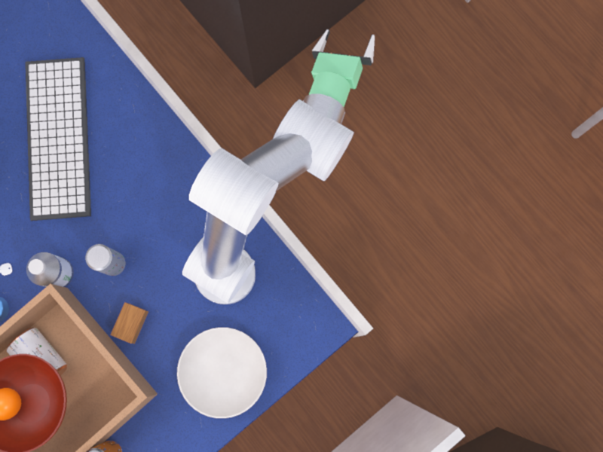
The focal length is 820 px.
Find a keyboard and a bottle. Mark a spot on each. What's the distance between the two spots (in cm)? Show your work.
Keyboard: at (57, 139), depth ≈ 180.1 cm
Bottle: at (49, 270), depth ≈ 165.3 cm
Offset in the image plane ≈ 27.8 cm
Depth offset = 180.1 - 165.3 = 14.8 cm
Total distance = √(offset in the image plane² + depth offset²) = √(27.8² + 14.8²) = 31.5 cm
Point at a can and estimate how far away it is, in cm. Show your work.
Pixel: (105, 260)
Edge pixels: (99, 271), (111, 248)
Apparent size = √((111 - 99)² + (271 - 248)²) = 26 px
True size ≈ 5.1 cm
Depth = focal length · true size / apparent size = 820 · 5.1 / 26 = 160.8 cm
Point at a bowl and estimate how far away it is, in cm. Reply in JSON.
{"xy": [35, 402], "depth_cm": 165.9}
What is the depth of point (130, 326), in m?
1.722
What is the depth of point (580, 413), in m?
2.640
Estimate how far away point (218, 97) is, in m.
2.796
